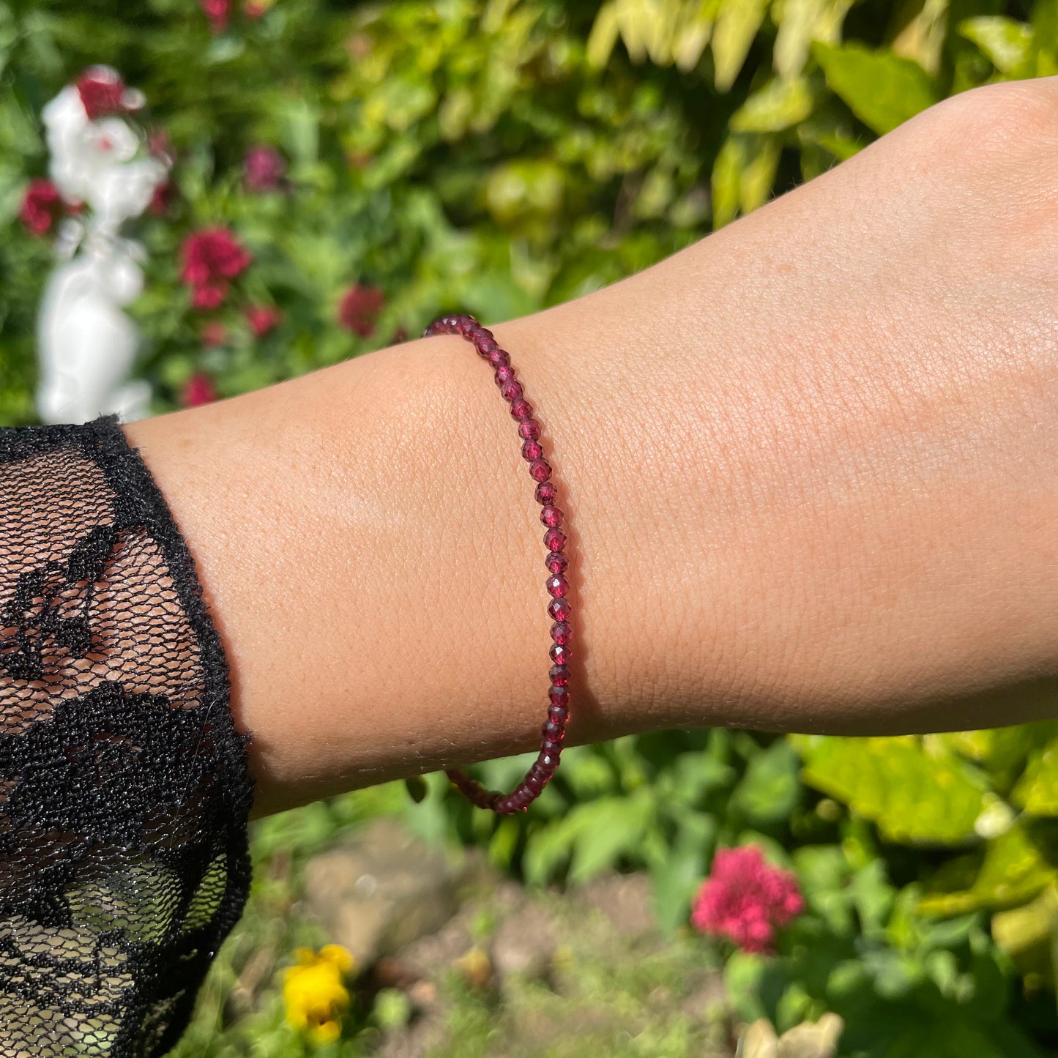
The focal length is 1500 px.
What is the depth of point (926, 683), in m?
0.504
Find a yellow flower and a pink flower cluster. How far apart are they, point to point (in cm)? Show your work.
Yellow flower: pixel (318, 991), depth ≈ 80.1 cm
Pink flower cluster: pixel (746, 899), depth ≈ 73.7 cm
Difference across the image ≈ 22.8 cm
Depth difference = 80.1 - 73.7 = 6.4 cm
Distance = √(difference across the image² + depth difference²) = √(22.8² + 6.4²) = 23.7 cm
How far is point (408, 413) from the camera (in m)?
0.518
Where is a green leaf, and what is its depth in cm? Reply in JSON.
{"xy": [899, 786], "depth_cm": 69.3}
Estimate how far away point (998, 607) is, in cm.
49.3
